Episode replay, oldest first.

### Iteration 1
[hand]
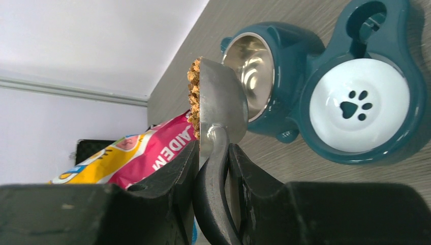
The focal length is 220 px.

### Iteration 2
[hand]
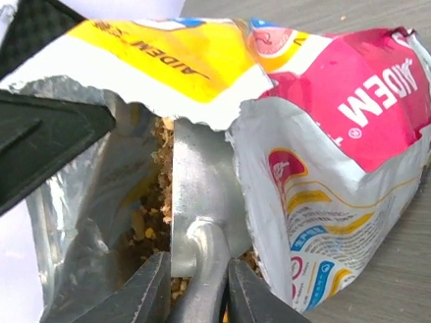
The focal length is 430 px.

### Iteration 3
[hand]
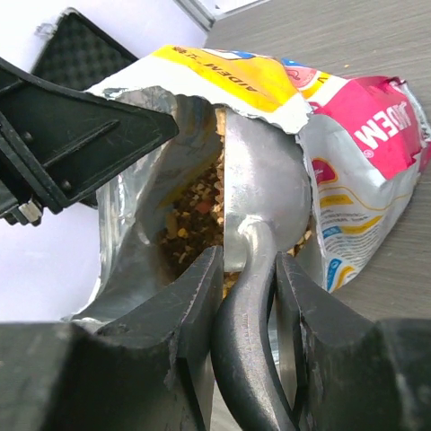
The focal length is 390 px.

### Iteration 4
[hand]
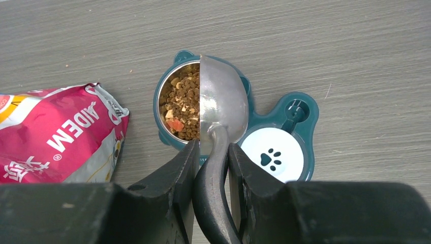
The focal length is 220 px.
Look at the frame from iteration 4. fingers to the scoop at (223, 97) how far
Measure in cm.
4.0
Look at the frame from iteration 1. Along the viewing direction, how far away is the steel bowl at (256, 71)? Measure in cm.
31.7
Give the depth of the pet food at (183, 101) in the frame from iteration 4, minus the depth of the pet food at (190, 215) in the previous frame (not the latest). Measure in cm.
-8.5
